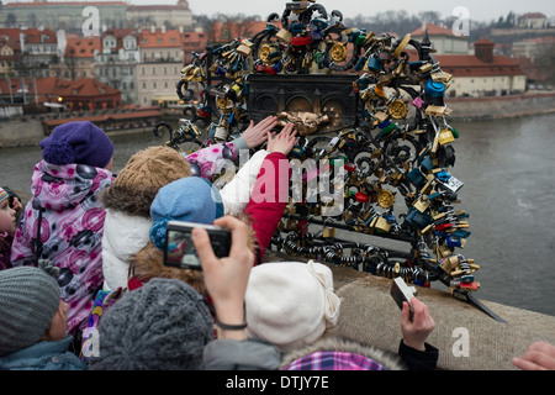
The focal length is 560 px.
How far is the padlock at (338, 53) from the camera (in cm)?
407.4
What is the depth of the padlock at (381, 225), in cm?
412.5
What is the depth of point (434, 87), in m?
3.604
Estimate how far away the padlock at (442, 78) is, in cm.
360.4
